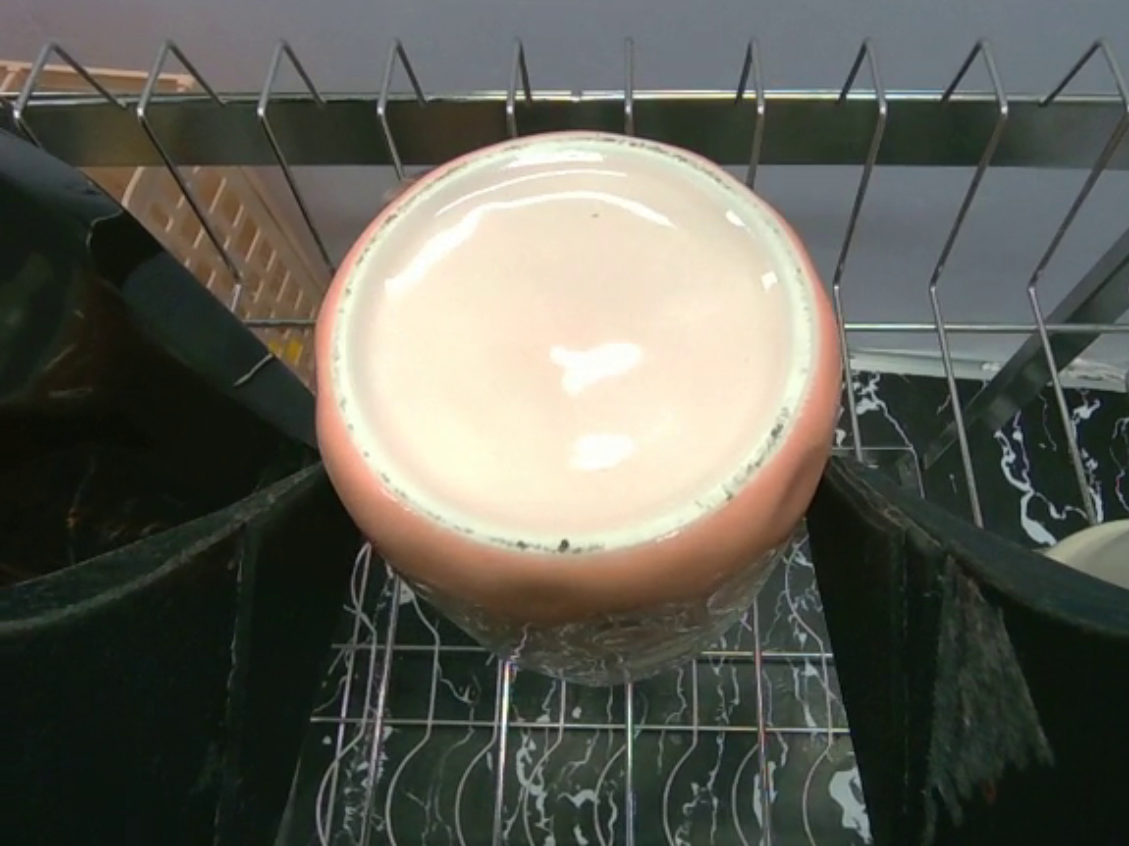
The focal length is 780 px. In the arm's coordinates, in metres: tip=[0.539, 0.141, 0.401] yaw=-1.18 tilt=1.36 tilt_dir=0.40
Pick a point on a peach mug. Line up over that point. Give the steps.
Peach mug: pixel (582, 370)
Going straight down, the gripper lands at: (587, 469)
Error right in the image ≈ 0.003 m
Error up in the image ≈ -0.004 m
Image right, in the arm's axes = (cos(yaw), sin(yaw)) = (cos(-1.18), sin(-1.18)) = (0.381, -0.925)
Image up, in the arm's axes = (-sin(yaw), cos(yaw)) = (0.925, 0.381)
Move = error right · image right + error up · image up = 0.003 · (0.381, -0.925) + (-0.004) · (0.925, 0.381) = (-0.003, -0.004) m
Goal = tip + move = (0.539, 0.141) + (-0.003, -0.004) = (0.536, 0.137) m
Length of the move = √((-0.003)² + (-0.004)²) = 0.005 m
Lined up to begin with (within 0.02 m)? 0.005 < 0.02, so yes
